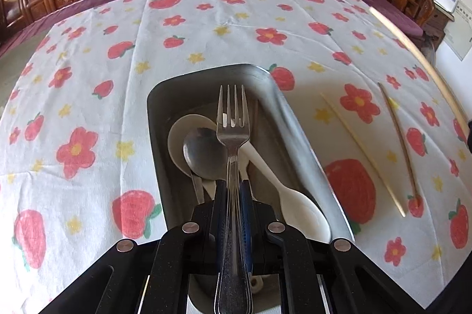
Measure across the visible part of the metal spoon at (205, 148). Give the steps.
True size ≈ 4.6 cm
Opposite edges: (205, 127), (205, 179)
Size in pixels = 179 − 127 = 52 px
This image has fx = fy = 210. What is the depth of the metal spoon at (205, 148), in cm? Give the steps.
Depth = focal length × true size / size in pixels = 210 × 4.6 / 52 = 18.6 cm
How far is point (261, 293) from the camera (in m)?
0.142
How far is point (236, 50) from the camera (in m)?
0.306
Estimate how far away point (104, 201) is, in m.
0.181
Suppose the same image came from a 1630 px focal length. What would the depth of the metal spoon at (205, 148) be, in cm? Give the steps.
Depth = focal length × true size / size in pixels = 1630 × 4.6 / 52 = 144.2 cm
